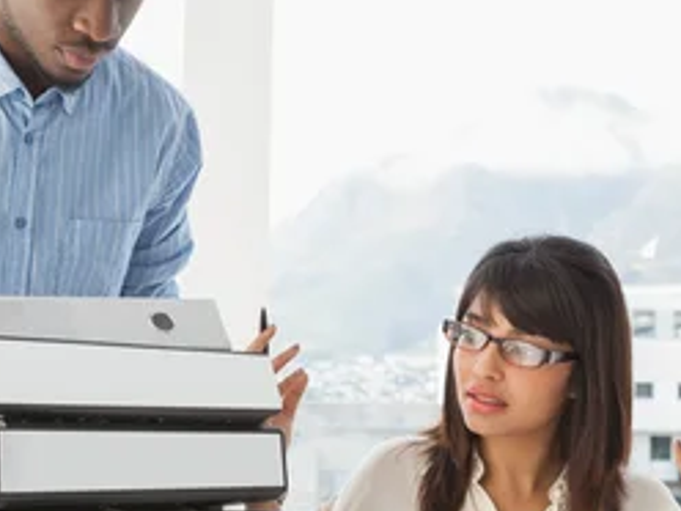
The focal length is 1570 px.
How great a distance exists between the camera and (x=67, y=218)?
1807 mm

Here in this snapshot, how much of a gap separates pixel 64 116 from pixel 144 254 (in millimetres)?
215

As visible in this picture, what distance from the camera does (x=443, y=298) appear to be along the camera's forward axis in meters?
2.93

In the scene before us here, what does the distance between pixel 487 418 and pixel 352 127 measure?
1126mm

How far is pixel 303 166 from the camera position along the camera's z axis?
288cm

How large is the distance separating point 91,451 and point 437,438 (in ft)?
2.96

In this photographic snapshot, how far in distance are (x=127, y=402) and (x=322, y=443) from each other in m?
1.78

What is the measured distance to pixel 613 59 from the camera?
2977mm

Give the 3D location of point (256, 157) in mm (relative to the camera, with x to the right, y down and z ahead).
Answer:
(-149, -173, 2818)

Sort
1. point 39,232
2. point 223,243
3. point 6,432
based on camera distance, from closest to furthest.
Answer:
point 6,432 < point 39,232 < point 223,243

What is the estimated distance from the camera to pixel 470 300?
1952 millimetres

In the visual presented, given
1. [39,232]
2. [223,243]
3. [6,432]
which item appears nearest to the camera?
[6,432]

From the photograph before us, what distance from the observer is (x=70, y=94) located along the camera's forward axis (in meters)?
1.81

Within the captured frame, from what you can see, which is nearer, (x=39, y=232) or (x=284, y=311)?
(x=39, y=232)

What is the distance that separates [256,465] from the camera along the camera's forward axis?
1.17m

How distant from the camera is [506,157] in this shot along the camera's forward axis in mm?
2952

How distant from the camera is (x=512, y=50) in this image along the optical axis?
9.68 ft

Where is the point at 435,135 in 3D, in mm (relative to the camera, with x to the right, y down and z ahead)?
(177, -222, 2926)

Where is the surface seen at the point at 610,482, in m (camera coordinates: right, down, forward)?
(0.33, 0.28, 1.89)

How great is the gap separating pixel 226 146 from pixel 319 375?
45 cm

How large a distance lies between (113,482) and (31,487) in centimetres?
6

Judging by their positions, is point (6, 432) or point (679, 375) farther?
point (679, 375)

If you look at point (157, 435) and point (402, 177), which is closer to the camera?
point (157, 435)
